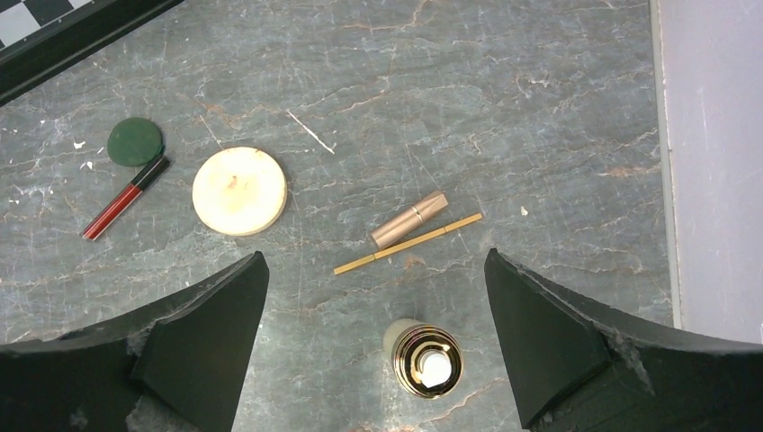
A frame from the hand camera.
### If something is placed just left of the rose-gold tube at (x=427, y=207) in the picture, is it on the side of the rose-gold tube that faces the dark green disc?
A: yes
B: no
A

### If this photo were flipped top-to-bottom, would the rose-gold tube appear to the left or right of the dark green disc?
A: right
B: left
A

